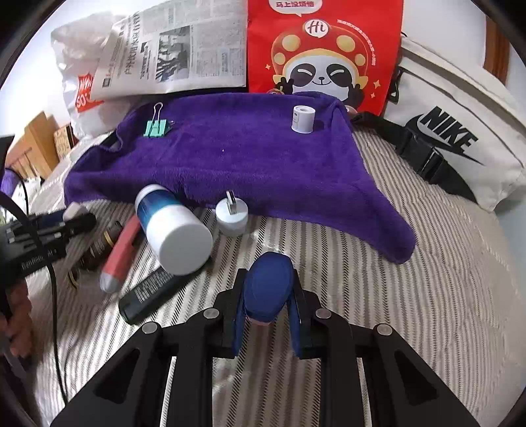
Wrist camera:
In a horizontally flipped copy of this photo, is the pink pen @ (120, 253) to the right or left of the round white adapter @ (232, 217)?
right
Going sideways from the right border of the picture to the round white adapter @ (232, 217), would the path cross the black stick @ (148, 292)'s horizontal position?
no
